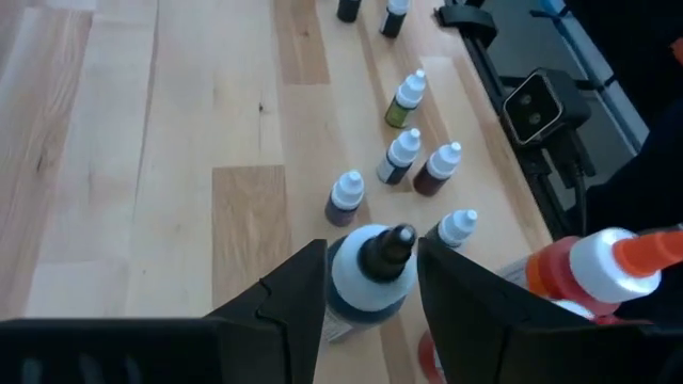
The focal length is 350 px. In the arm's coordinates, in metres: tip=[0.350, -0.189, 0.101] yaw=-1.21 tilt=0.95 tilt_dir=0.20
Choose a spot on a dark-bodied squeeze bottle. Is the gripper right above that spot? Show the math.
Dark-bodied squeeze bottle: at (368, 280)
Spot straight below the gripper: (375, 255)
Gap right in the image ≈ -0.002 m
Gap up in the image ≈ -0.007 m
Image right, in the arm's axes = (cos(yaw), sin(yaw)) = (cos(-1.21), sin(-1.21)) = (0.353, -0.936)
Image up, in the arm's axes = (-sin(yaw), cos(yaw)) = (0.936, 0.353)
Move = gap right × image right + gap up × image up = -0.002 × (0.353, -0.936) + (-0.007) × (0.936, 0.353) = (-0.007, -0.001) m
Goal = tip + move = (0.350, -0.189) + (-0.007, -0.001) = (0.343, -0.190) m
Length of the move = √((-0.007)² + (-0.001)²) = 0.007 m
Lined up (within 0.02 m)? 0.007 < 0.02, so yes
